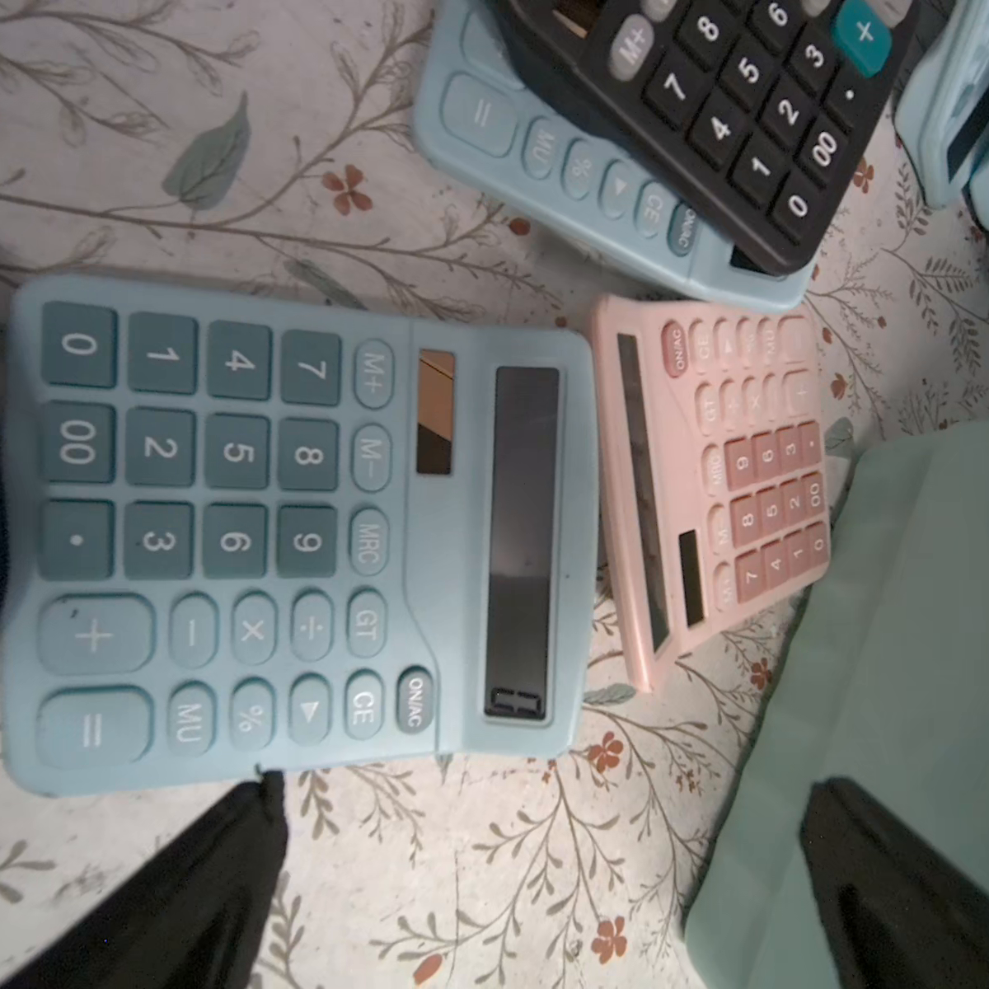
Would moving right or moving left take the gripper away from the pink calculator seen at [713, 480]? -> Left
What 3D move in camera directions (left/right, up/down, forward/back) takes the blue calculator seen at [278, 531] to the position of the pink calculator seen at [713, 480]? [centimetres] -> Right 13.3 centimeters, up 1.4 centimeters, forward 6.0 centimeters
